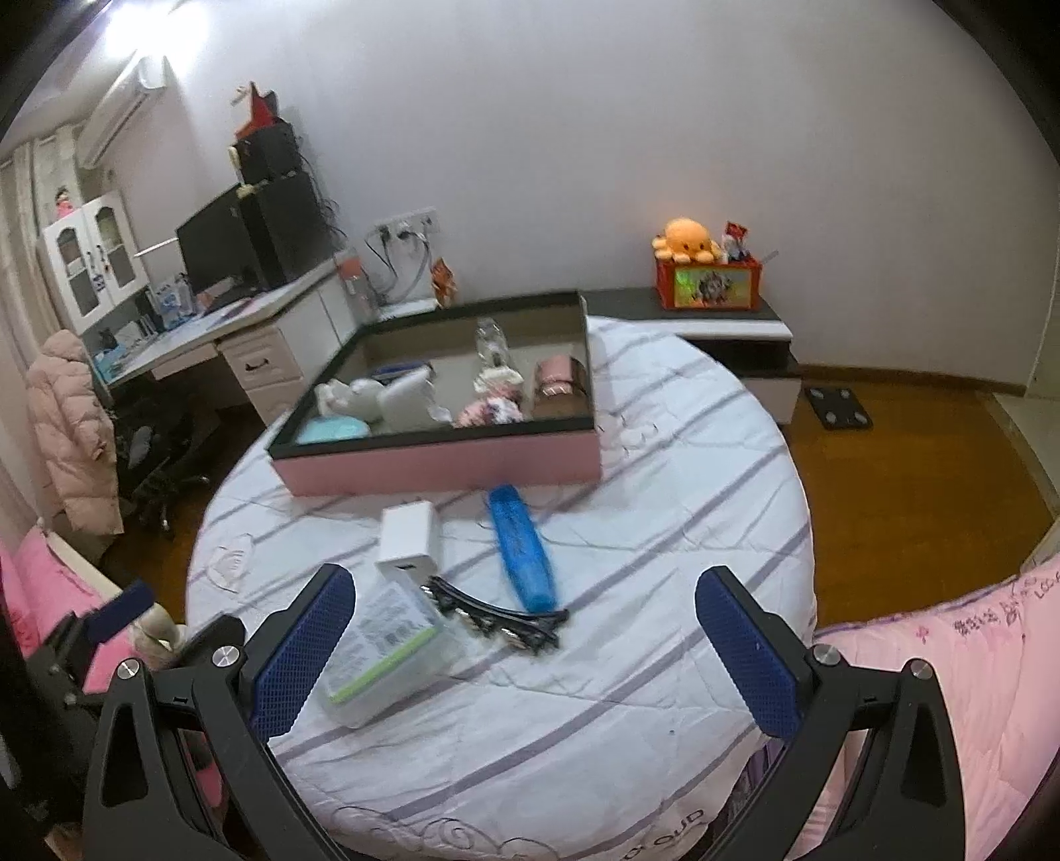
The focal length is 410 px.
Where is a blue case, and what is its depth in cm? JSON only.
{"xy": [524, 557], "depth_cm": 23.8}
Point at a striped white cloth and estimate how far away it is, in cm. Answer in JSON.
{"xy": [609, 746], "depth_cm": 15.7}
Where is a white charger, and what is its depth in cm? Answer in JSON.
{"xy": [410, 530], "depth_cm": 26.4}
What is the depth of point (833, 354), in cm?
130.9
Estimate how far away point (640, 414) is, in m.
0.334
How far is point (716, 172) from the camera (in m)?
0.983
